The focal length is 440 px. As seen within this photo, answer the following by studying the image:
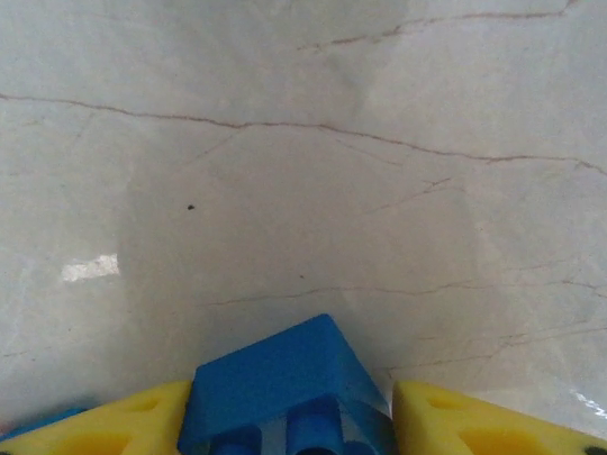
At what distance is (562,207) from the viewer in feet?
0.247

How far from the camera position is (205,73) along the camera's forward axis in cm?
6.4

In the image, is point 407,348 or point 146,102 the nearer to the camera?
point 146,102

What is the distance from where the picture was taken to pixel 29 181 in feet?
0.233

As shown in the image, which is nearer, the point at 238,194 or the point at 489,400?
the point at 238,194

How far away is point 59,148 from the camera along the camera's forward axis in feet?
0.225

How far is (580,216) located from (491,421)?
3.7cm

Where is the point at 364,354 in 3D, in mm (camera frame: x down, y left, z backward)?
(26, -12, -90)

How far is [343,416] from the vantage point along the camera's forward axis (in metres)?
0.072

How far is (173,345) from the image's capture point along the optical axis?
0.290ft

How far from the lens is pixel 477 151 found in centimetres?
7.0

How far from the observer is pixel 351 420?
72mm

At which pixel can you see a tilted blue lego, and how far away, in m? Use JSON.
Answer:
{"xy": [270, 375], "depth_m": 0.078}

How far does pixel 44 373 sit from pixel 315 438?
6.2 centimetres

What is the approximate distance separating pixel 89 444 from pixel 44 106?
54mm

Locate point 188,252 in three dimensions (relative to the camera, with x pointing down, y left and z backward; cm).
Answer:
(0.4, 2.1, -7.8)

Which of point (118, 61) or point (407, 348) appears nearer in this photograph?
point (118, 61)

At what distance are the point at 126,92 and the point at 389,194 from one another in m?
0.044
